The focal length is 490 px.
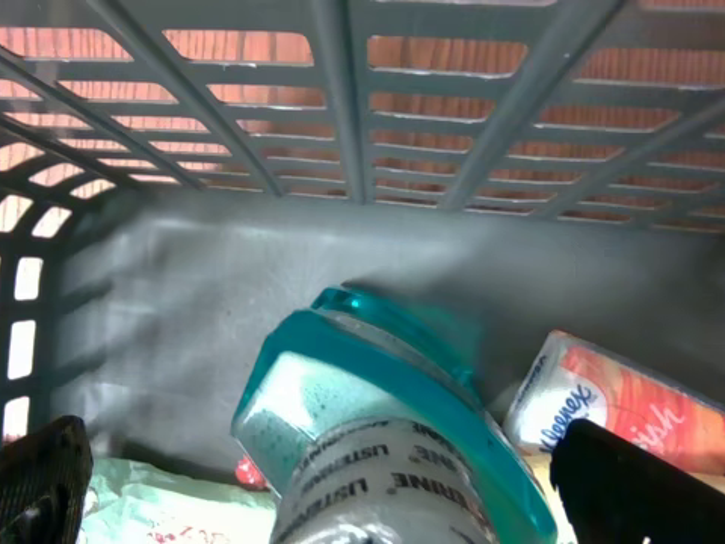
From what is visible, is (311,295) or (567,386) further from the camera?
(311,295)

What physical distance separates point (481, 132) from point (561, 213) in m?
0.093

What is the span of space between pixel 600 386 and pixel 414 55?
0.157 m

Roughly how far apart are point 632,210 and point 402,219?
0.281 ft

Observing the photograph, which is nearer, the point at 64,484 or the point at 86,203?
the point at 64,484

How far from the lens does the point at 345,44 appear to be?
0.271 ft

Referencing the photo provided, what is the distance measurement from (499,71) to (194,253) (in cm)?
17.5

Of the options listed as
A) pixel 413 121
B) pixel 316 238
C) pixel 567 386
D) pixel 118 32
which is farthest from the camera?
pixel 316 238

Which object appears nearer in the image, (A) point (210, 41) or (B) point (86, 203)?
(A) point (210, 41)

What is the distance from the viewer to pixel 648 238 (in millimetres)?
213

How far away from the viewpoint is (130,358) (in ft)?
0.749

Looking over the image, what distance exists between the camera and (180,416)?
0.227 m

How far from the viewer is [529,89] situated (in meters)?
0.094

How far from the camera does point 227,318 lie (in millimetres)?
226

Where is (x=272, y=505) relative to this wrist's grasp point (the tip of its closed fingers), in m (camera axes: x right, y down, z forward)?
(-0.029, 0.065, 0.110)

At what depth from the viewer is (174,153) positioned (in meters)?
0.161

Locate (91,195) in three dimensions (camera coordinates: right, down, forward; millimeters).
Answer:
(-121, -34, 208)

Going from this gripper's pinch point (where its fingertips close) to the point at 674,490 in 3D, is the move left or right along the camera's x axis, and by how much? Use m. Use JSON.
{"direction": "right", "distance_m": 0.052}

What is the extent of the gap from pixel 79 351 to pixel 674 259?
0.271m

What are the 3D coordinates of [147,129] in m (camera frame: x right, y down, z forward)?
(-0.063, -0.041, 0.137)

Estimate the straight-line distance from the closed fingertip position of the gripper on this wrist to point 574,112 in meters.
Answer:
0.084

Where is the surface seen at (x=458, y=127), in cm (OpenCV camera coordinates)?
(2.2, -3.3, 11.6)

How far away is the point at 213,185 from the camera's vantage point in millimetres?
200

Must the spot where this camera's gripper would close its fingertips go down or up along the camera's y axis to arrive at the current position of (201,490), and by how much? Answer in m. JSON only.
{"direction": "down", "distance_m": 0.062}

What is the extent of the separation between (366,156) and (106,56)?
7.5cm

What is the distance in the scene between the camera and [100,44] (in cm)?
8.8

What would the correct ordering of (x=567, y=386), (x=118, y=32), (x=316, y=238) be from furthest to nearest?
(x=316, y=238)
(x=567, y=386)
(x=118, y=32)
